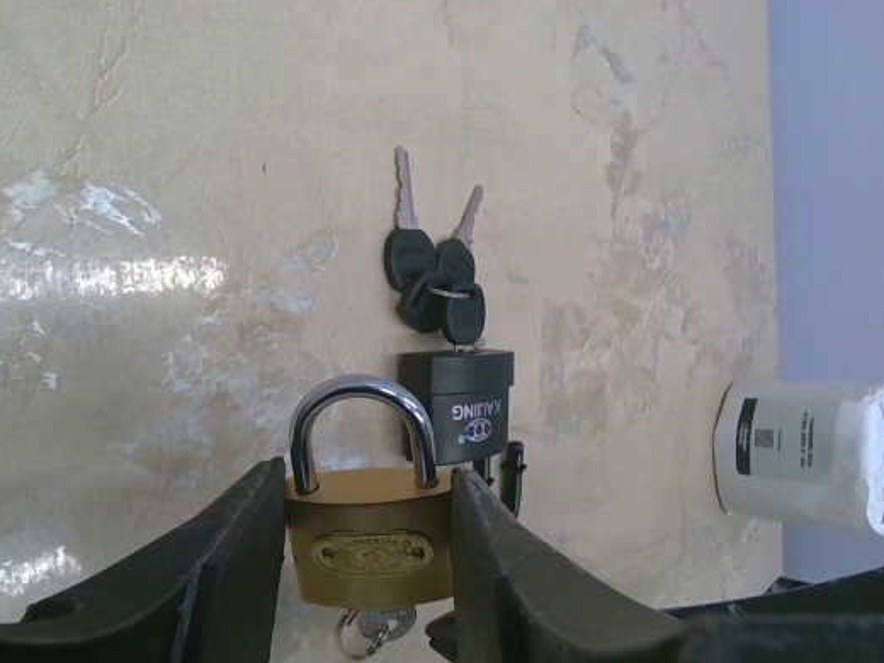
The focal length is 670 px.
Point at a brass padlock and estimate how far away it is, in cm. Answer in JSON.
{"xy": [368, 527], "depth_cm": 14.3}
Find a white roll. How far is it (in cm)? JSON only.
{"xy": [813, 454], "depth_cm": 47.7}
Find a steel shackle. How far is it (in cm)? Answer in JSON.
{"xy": [300, 429], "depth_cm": 14.4}
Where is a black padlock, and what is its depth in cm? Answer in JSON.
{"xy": [463, 386], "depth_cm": 28.4}
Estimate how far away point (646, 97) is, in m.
0.448
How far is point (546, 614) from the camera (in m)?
0.070
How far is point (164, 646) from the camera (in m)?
0.064
